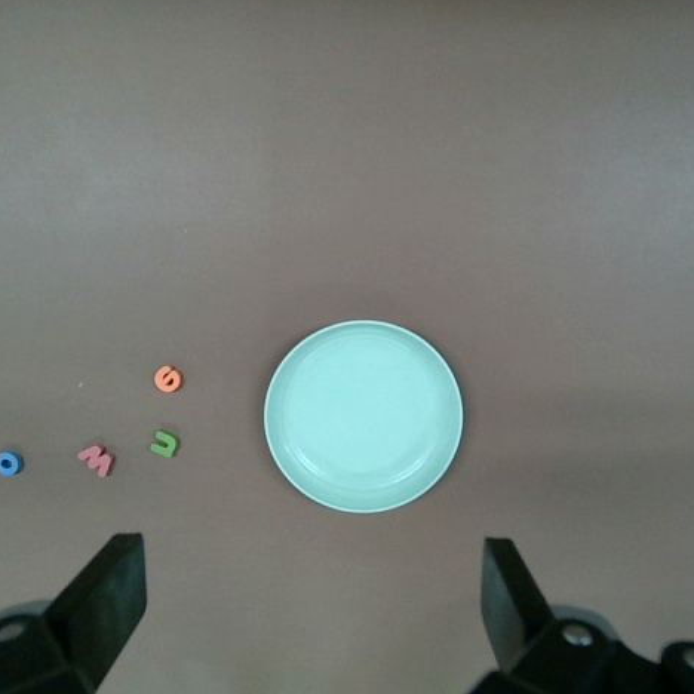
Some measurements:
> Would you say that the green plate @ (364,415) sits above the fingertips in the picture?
Yes.
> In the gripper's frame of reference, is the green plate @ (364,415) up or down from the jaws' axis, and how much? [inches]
The gripper should go 2.6 inches down.
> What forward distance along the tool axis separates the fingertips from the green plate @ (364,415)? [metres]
0.425 metres forward.
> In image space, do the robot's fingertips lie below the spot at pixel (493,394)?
Yes.
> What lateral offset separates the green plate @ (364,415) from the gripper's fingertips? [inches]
Close to 0.9 inches right.
